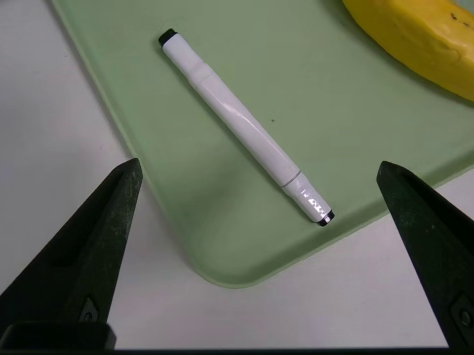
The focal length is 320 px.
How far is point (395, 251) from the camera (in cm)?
22.0
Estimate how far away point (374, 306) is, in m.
0.221
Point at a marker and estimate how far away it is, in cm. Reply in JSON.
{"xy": [243, 121], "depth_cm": 19.5}
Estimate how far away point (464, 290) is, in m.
0.077
